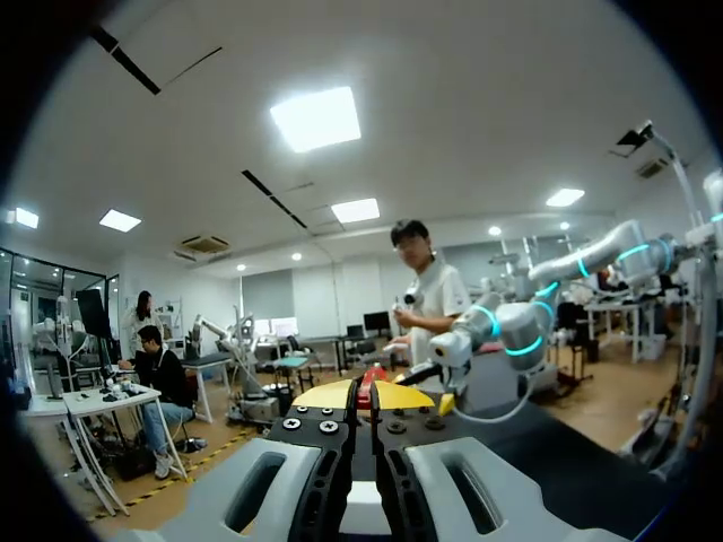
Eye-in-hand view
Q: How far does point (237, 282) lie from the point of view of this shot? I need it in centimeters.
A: 579.5 centimeters
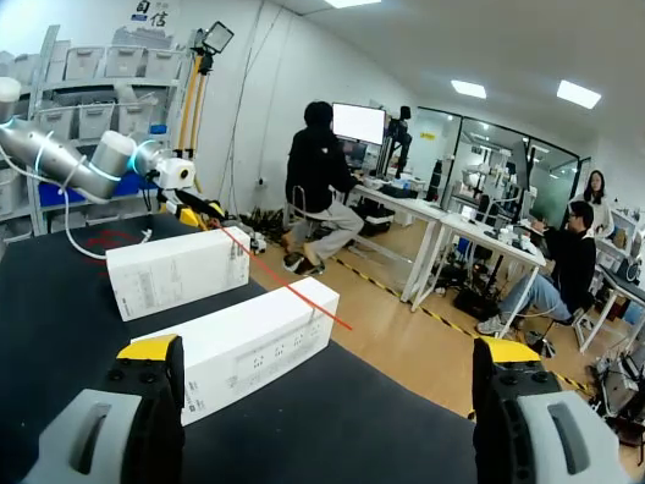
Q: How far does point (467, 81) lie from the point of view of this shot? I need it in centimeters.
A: 316.4 centimeters
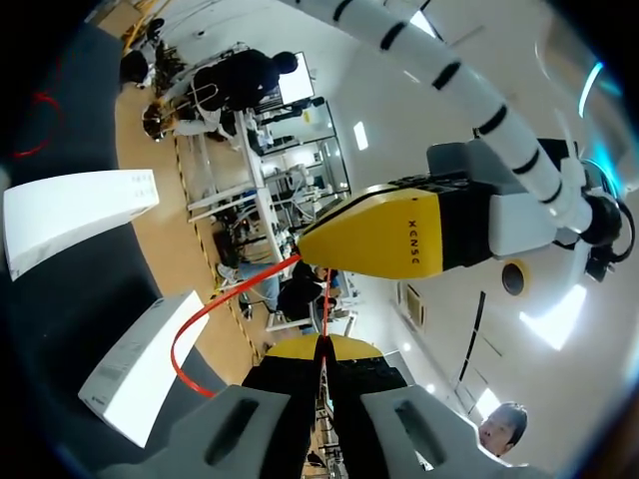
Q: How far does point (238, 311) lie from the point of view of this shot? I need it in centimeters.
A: 218.1 centimeters
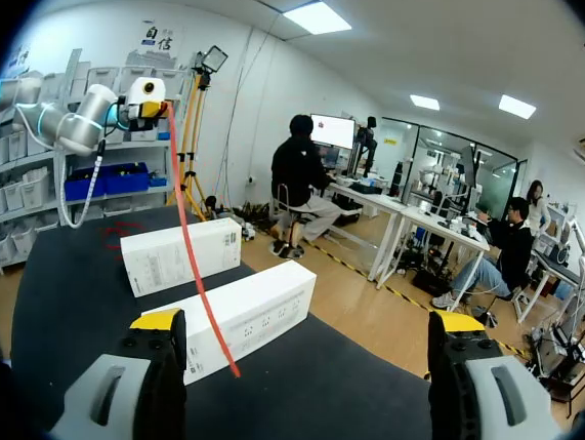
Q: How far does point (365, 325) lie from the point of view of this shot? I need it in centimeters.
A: 134.4 centimeters
